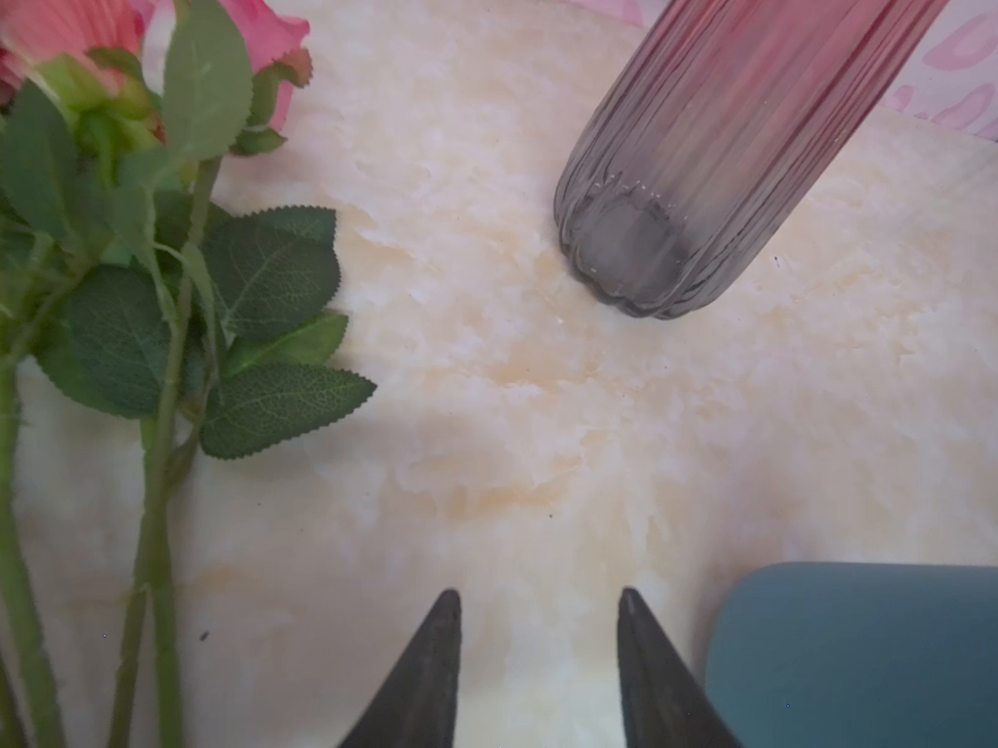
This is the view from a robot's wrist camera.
Report the horizontal and vertical correction that brings the gripper in line with the vase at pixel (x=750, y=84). Give it in m. Digits only. Positive means right and up.

[+0.069, +0.105]

how far away is the vase from the camera in this shot
Give it in m. Digits only.

0.131

